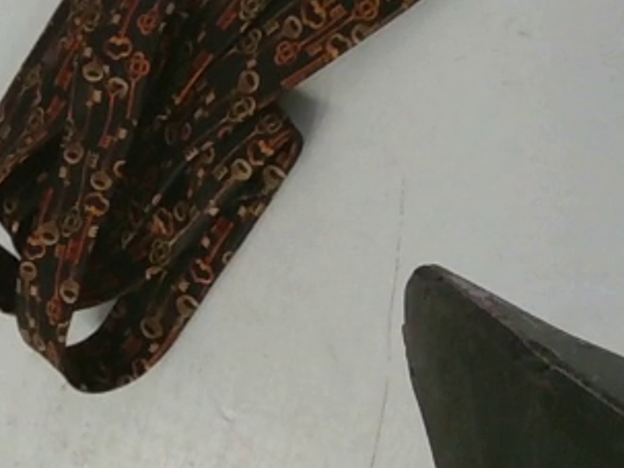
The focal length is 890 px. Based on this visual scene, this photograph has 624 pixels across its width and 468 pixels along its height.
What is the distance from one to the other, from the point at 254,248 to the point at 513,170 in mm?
106

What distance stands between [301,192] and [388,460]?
0.347 ft

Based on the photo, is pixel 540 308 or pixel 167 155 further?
pixel 167 155

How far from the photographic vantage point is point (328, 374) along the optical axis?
35.5 cm

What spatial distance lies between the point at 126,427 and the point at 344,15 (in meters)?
0.204

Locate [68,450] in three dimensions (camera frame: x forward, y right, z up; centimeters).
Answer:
(41.1, -11.5, -10.2)

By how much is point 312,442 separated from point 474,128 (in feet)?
0.444

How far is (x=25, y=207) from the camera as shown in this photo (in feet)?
1.232

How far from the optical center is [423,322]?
143mm

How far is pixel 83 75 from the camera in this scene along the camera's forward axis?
349mm

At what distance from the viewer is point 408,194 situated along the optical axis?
0.339m

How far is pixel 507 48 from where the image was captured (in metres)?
0.323

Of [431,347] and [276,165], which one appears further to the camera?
[276,165]

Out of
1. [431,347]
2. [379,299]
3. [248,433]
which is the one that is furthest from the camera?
[248,433]

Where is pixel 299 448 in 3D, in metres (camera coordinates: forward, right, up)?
(0.361, -0.007, -0.084)

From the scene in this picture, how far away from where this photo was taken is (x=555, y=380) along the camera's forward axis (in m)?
0.100

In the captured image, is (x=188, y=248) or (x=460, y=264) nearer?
(x=460, y=264)

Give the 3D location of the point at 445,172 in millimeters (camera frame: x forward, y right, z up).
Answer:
(333, 46, 23)

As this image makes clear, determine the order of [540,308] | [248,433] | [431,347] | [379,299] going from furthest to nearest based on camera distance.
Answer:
[248,433], [379,299], [540,308], [431,347]

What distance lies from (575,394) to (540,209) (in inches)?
9.12

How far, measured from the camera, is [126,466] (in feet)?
1.304

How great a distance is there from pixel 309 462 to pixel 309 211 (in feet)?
0.323

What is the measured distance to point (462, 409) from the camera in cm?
12.8
